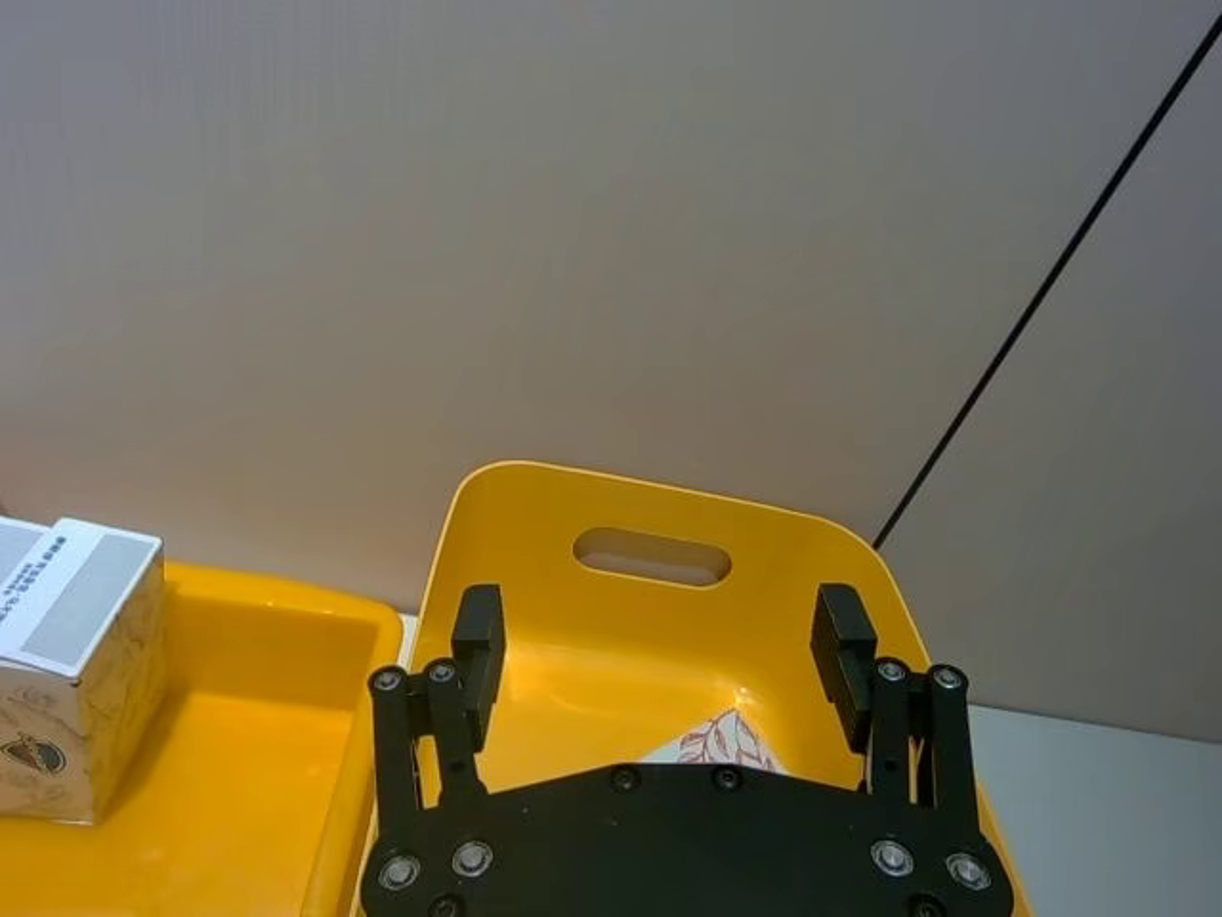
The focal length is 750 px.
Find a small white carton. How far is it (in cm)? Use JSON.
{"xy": [83, 629], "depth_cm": 23.7}
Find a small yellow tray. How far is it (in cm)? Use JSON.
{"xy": [239, 812], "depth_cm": 30.2}
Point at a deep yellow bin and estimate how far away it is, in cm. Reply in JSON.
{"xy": [621, 660], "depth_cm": 40.9}
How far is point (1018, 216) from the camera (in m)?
0.271
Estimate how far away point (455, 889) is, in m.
0.105
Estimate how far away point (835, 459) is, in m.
0.344
